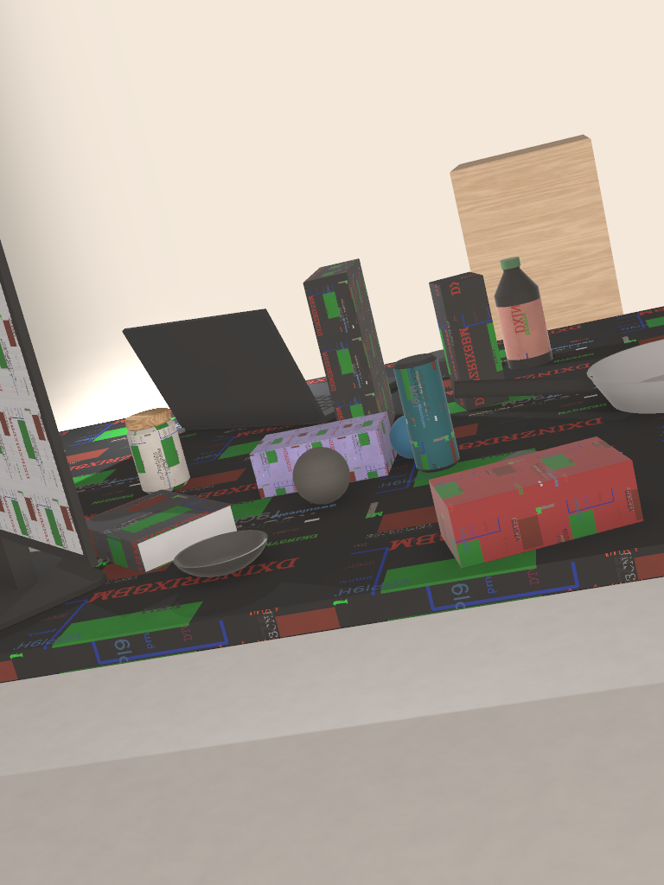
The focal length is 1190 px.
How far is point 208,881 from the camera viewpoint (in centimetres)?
239.1

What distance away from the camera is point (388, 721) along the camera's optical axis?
9.403ft

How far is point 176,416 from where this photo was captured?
6.563 ft

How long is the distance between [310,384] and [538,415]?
62.4 cm

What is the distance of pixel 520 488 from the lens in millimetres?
1071

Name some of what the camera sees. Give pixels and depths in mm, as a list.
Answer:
- jar (156, 450): 1612 mm
- can (426, 412): 1388 mm

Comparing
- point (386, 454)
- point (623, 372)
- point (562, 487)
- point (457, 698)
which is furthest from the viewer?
point (457, 698)

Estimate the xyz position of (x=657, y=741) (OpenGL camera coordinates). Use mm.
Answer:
(679, -623, -2493)

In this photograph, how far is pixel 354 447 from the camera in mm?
1442

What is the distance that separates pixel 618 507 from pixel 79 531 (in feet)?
1.600

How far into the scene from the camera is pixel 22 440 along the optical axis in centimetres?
111.8

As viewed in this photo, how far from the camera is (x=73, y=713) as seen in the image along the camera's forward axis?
11.042 feet

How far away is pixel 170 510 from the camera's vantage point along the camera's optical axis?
1.390m

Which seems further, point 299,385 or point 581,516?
point 299,385

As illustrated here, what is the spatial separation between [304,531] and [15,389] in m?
0.370

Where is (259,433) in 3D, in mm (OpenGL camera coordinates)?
(-112, 14, -1856)

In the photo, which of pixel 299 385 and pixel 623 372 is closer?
pixel 623 372

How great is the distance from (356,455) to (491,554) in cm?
39.0
